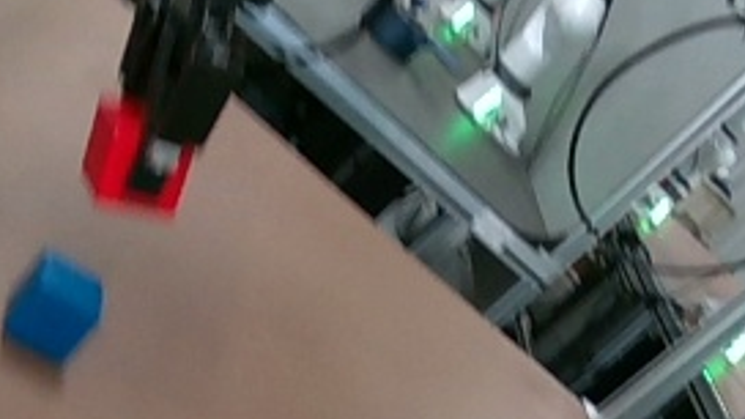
<question>is a 30 millimetres opening between the fingers too small for the blue cube located at [56, 308]? Write 1 for yes and 0 for no.</question>
<answer>1</answer>
<question>Against the blue cube located at [56, 308], is the red block located at [113, 157] down or up in the picture?</question>
<answer>up</answer>
